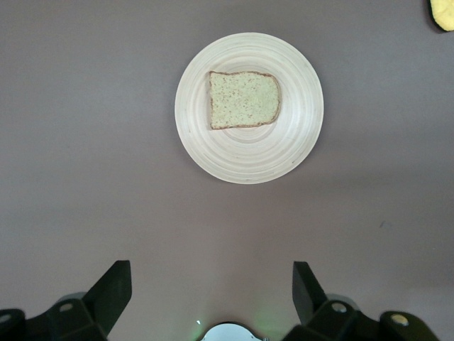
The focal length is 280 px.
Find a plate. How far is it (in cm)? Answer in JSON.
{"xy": [248, 159], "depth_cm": 59.6}
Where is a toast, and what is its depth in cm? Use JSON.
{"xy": [244, 100], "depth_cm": 56.2}
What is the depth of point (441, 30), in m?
0.543
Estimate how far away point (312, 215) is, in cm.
64.0
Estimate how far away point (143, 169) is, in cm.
63.6
